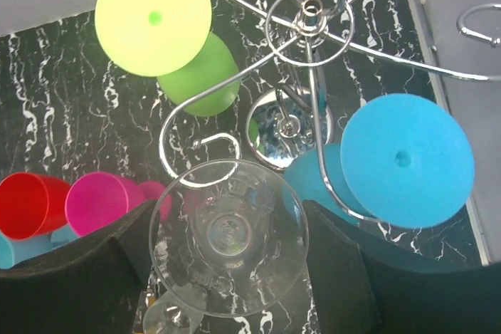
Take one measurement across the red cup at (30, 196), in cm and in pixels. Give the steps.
Physical size ≈ 8.4 cm
Endpoints: (25, 238), (33, 174)
Size in pixels = √((33 − 25)² + (238 − 174)²) = 64 px
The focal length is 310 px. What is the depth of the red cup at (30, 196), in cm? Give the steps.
Distance = focal length × physical size ÷ size in pixels = 310 × 8.4 ÷ 64 = 40.7 cm
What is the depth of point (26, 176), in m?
0.399
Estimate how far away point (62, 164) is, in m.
0.565
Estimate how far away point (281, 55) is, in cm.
19.7
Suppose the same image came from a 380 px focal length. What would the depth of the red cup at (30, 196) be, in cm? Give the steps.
Distance = focal length × physical size ÷ size in pixels = 380 × 8.4 ÷ 64 = 49.9 cm
